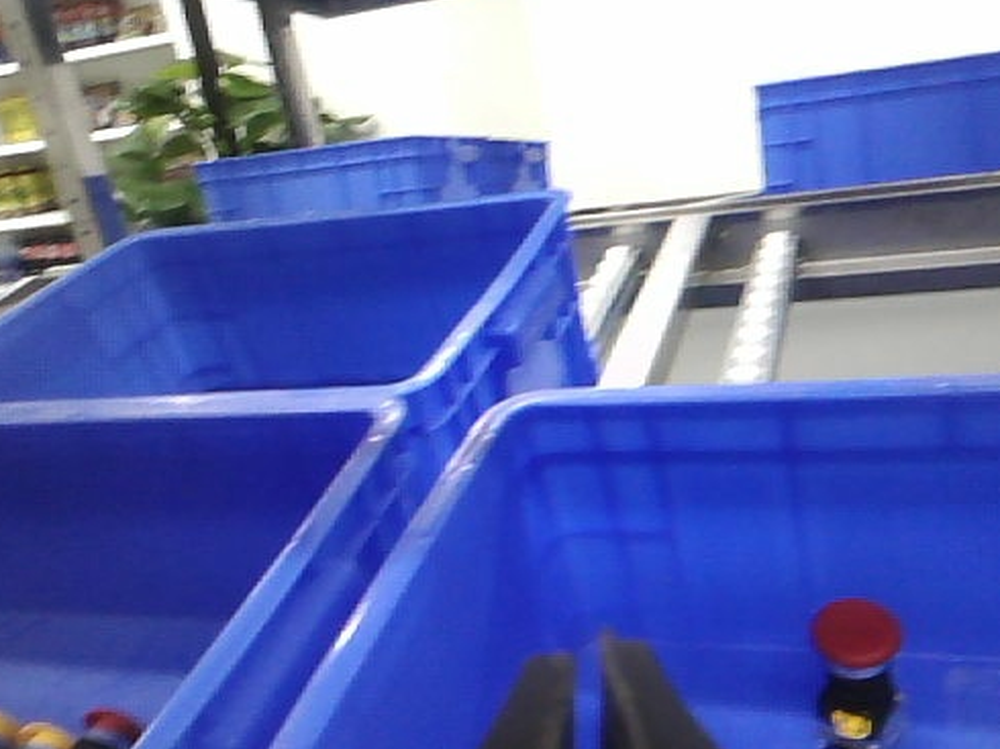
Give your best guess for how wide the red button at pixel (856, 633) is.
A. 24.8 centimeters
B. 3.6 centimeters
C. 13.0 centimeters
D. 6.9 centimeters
B.
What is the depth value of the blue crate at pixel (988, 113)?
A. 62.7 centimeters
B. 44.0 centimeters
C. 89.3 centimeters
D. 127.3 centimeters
D.
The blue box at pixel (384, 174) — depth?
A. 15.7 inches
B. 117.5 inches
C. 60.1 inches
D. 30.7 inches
C.
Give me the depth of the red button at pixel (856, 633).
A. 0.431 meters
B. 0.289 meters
A.
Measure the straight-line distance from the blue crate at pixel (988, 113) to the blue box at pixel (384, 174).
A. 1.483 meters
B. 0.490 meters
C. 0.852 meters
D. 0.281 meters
C.
